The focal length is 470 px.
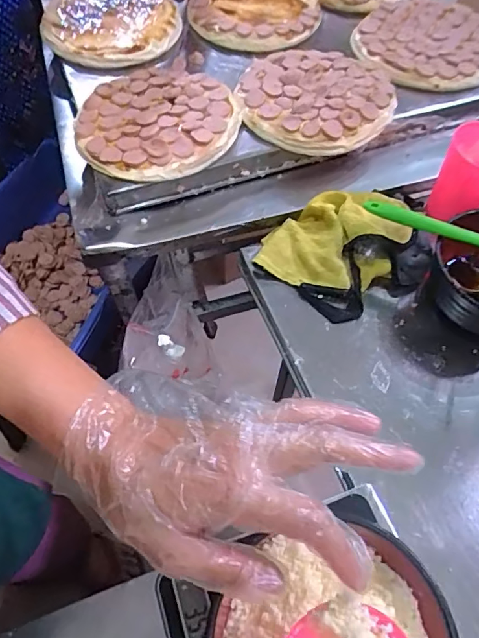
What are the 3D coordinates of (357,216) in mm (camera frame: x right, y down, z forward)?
(131, -114, 523)

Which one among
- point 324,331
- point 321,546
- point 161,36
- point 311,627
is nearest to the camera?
point 321,546

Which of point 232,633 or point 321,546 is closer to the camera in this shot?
point 321,546

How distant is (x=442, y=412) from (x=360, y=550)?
0.900ft

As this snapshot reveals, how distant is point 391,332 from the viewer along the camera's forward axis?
0.511 metres

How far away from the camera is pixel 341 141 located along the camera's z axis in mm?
553

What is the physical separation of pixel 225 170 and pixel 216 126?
0.167 feet

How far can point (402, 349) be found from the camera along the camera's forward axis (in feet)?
1.650

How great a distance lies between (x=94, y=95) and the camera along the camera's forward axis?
1.939 feet

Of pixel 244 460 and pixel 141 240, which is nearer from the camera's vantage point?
pixel 244 460

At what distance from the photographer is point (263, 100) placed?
0.582 metres

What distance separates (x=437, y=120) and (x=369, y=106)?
12.0 centimetres

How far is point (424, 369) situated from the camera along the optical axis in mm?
493

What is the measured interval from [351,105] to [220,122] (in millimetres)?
161

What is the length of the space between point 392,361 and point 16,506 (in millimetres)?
503

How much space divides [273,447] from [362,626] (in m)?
0.103

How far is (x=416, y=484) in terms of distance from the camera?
43.5cm

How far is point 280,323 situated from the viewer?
1.714ft

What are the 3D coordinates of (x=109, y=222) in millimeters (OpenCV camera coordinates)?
(-153, -113, 555)

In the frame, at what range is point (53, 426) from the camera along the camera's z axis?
0.265 meters

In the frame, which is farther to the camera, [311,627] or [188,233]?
[188,233]

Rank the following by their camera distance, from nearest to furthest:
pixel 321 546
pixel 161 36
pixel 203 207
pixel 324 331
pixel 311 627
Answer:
1. pixel 321 546
2. pixel 311 627
3. pixel 324 331
4. pixel 203 207
5. pixel 161 36

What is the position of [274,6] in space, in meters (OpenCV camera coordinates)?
(0.053, -0.471, 0.709)
